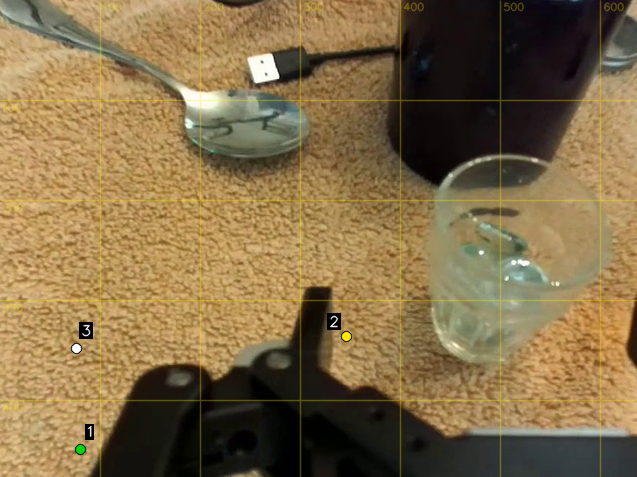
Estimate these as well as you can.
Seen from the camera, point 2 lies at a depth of 19.8 cm.
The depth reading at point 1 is 18.0 cm.
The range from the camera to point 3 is 19.9 cm.
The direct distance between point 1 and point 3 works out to 3.5 cm.
